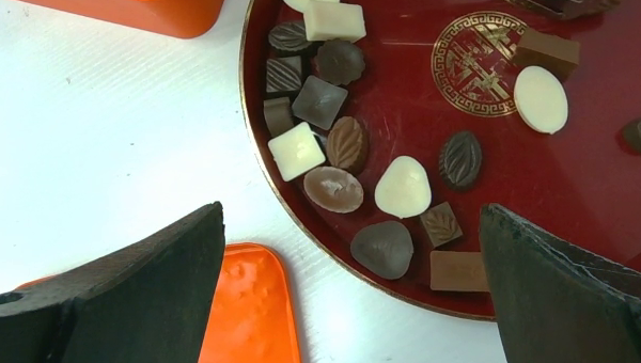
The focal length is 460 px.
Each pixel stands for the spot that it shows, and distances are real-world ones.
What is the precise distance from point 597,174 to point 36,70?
377 mm

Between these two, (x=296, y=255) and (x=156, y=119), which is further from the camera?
(x=156, y=119)

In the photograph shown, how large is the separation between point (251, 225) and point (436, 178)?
0.383ft

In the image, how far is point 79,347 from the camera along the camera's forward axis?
7.5 centimetres

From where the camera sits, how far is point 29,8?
345 millimetres

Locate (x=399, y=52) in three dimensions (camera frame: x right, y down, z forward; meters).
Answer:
(0.050, -0.081, 0.286)

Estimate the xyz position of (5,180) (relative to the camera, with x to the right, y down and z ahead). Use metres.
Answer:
(-0.213, -0.001, 0.328)

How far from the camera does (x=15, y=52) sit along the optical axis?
1.122 feet

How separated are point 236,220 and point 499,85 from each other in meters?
0.182

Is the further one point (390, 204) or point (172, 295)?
point (390, 204)

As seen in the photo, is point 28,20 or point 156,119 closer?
point 156,119

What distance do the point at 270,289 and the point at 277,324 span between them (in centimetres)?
2.0

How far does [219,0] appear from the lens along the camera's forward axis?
1.025 ft

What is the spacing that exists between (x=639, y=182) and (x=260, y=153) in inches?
8.61

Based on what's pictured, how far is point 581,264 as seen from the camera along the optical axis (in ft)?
0.295

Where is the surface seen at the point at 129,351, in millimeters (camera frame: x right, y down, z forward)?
(-36, 32, 91)

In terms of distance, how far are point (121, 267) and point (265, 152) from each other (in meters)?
0.180

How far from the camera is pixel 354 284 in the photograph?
0.276m

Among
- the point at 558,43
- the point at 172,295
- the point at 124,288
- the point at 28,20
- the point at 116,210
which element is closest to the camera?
the point at 124,288

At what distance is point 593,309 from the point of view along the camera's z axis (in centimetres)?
7.5

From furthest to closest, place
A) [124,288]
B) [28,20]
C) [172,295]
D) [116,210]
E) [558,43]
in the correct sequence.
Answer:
[28,20], [116,210], [558,43], [172,295], [124,288]

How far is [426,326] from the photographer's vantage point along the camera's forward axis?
0.265 m

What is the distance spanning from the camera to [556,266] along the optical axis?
0.090m
